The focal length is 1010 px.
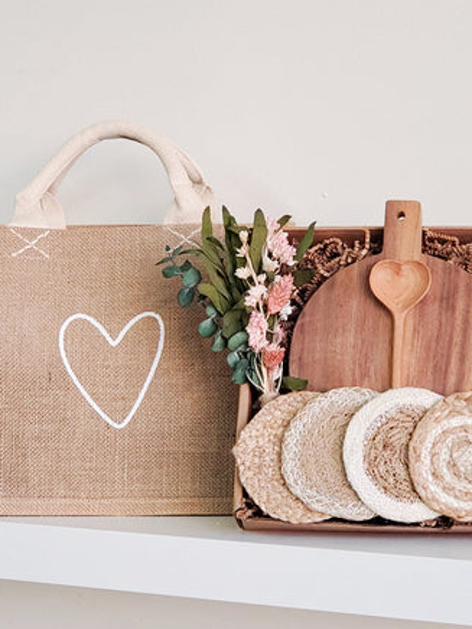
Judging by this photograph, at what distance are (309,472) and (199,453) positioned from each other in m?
0.13

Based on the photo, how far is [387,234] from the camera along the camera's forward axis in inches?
30.8

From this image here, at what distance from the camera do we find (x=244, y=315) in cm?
79

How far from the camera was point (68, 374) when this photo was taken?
85cm

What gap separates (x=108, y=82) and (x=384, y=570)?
1.96ft

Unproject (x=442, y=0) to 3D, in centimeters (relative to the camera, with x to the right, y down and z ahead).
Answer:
(19, -29, 94)

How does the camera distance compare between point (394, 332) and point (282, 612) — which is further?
point (282, 612)

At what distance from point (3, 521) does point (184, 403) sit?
0.17 meters

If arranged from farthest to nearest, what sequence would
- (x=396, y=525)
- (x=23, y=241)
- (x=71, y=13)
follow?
(x=71, y=13), (x=23, y=241), (x=396, y=525)

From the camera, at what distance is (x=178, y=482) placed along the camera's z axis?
2.73ft

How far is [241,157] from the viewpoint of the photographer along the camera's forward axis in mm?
994

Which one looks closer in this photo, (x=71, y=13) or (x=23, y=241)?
(x=23, y=241)

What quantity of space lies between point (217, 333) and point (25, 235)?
20cm

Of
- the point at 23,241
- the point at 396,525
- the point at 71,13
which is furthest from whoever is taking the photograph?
the point at 71,13

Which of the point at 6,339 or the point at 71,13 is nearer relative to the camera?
the point at 6,339

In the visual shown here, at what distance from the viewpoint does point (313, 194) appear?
0.97 metres

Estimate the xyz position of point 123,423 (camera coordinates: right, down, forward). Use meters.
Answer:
(-0.09, 0.09, 0.84)

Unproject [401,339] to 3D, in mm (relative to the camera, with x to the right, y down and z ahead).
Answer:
(127, 19, 765)

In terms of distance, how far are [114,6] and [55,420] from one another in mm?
454

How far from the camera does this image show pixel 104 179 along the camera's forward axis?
40.9 inches

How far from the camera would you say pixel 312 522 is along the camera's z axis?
0.74 meters

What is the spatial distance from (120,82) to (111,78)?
0.01 metres

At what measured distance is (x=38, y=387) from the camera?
85 cm
